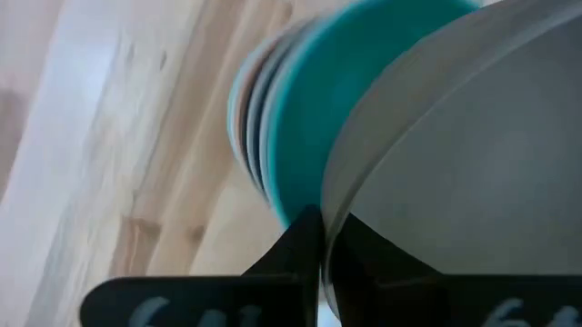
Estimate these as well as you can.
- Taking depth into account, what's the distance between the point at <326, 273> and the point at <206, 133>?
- 23.8 centimeters.
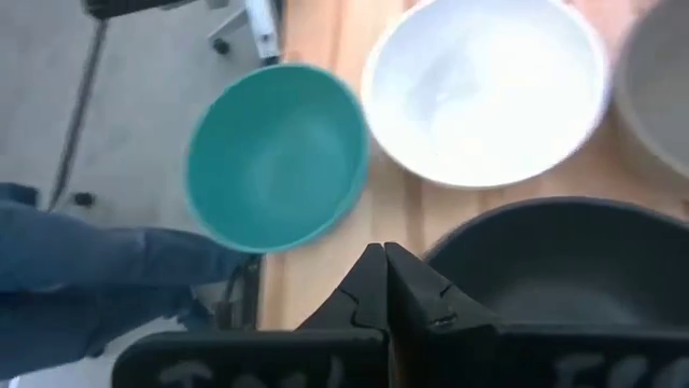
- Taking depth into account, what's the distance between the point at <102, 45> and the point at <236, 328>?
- 208.2 centimeters.
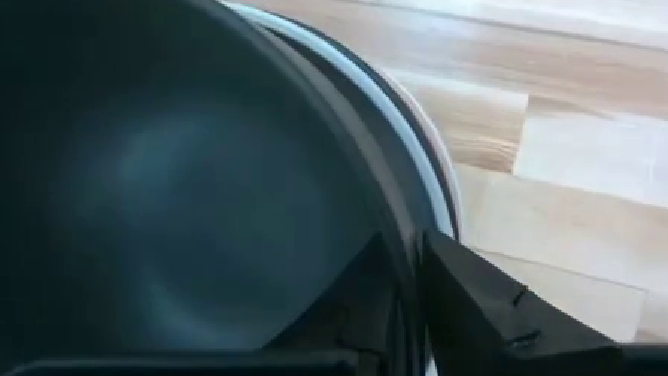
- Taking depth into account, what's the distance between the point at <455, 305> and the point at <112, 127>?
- 12.6 centimeters.
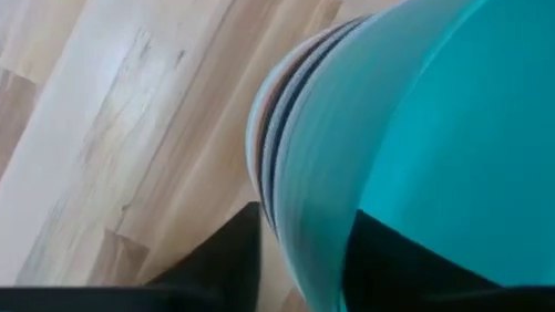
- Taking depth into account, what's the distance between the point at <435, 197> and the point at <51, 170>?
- 28.1 centimeters.
